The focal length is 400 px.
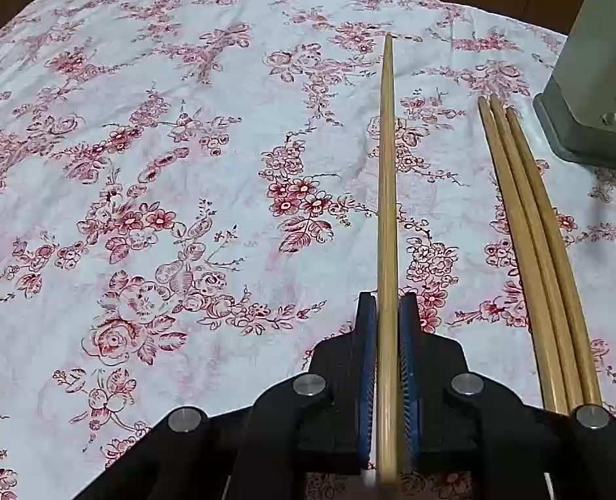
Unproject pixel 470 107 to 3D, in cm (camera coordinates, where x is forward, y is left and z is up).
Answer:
(19.8, -8.7, 7.7)

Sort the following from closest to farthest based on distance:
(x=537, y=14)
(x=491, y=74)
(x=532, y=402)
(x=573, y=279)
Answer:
(x=532, y=402)
(x=573, y=279)
(x=491, y=74)
(x=537, y=14)

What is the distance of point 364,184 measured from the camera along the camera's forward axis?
0.541 feet

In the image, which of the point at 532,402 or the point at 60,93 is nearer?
the point at 532,402

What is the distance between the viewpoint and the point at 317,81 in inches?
8.00

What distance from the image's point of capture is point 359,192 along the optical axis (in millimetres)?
163

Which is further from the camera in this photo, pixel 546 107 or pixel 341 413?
pixel 546 107

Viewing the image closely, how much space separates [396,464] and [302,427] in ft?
0.145

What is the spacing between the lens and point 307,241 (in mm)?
149

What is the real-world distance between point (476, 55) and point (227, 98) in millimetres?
166

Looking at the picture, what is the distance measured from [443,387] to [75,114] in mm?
216

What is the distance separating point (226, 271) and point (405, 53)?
6.94 inches

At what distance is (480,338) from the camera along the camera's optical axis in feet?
0.422

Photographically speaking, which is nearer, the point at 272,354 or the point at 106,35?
the point at 272,354

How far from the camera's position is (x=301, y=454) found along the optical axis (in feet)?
0.221

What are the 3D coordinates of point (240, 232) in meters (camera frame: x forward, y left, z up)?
(0.151, 0.026, 0.006)

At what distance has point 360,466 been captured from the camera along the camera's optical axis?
0.217ft

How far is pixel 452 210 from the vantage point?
15.9cm

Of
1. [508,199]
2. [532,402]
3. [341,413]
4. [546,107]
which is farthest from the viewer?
[546,107]

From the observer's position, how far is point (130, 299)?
134 millimetres

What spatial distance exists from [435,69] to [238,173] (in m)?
0.138

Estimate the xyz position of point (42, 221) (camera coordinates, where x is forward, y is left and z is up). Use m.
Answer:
(0.150, 0.118, 0.008)

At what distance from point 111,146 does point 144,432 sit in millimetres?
128
